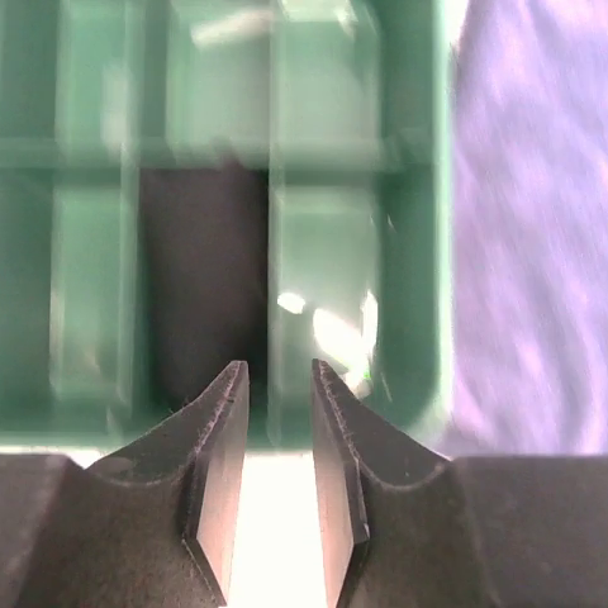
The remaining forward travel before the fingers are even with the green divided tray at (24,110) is 13.4 cm.
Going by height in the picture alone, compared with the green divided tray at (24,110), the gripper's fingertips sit lower.
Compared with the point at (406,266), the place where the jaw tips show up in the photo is lower.
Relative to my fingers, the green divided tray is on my left.
